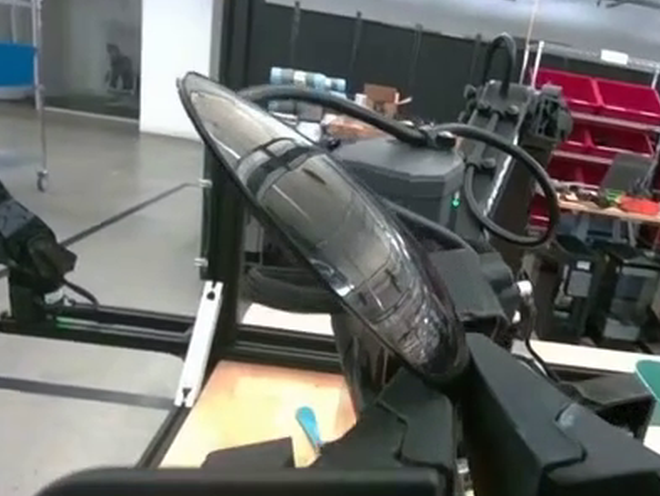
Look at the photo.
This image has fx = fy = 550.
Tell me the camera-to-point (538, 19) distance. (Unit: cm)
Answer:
493
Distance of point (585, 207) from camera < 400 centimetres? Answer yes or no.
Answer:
yes
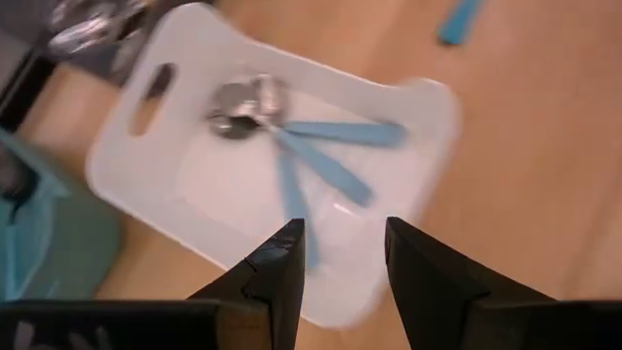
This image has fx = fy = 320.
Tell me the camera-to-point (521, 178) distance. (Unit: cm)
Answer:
22
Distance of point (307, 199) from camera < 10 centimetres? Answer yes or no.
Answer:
no
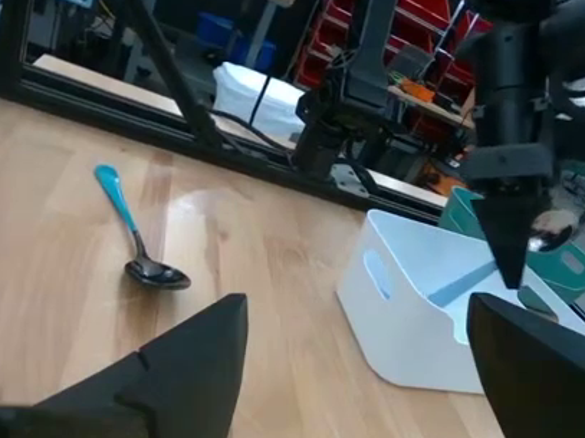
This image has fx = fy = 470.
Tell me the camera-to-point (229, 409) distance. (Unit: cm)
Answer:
9
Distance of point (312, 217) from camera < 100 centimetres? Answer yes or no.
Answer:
yes
